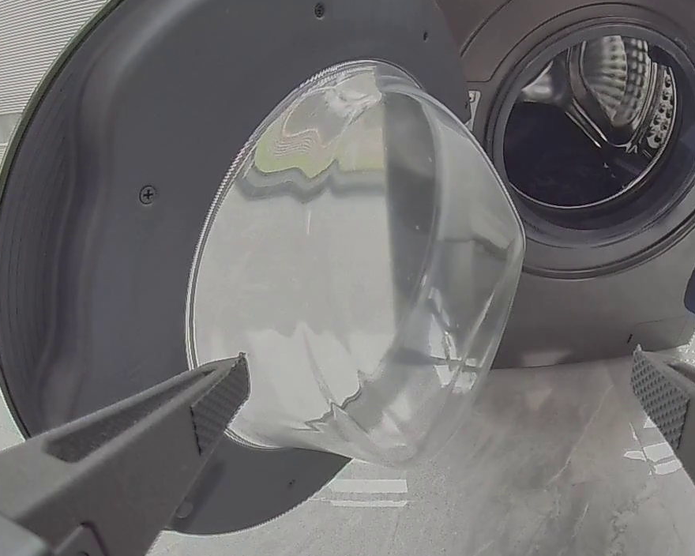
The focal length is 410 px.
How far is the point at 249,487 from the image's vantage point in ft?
0.937

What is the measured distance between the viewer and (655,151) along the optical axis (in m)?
0.504

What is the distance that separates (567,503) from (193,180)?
2.180 feet

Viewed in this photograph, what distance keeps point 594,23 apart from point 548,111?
37.1 centimetres

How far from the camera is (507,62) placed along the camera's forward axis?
397 millimetres

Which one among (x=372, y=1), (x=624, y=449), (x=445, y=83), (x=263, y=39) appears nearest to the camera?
(x=263, y=39)

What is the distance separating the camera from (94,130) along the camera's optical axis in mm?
137

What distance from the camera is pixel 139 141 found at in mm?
148

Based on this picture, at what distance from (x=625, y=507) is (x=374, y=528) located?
366 millimetres

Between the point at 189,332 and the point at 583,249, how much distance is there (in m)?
0.546

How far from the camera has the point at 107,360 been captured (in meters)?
0.172

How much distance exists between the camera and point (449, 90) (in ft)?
1.126

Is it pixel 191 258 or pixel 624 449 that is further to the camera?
pixel 624 449

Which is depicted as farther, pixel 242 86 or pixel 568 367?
pixel 568 367

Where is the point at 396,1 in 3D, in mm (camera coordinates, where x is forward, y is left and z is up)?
(233, -28, 184)

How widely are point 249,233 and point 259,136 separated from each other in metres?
0.049

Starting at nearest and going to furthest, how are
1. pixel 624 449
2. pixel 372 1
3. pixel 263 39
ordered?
pixel 263 39
pixel 372 1
pixel 624 449

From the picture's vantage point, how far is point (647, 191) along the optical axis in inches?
19.92

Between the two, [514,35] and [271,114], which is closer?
[271,114]

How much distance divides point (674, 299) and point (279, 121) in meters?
0.730

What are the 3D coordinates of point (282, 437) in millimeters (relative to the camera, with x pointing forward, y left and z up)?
(282, 45, -107)

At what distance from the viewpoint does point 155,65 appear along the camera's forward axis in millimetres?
139

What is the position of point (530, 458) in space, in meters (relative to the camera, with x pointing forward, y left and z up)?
(0.621, -0.275, -0.306)
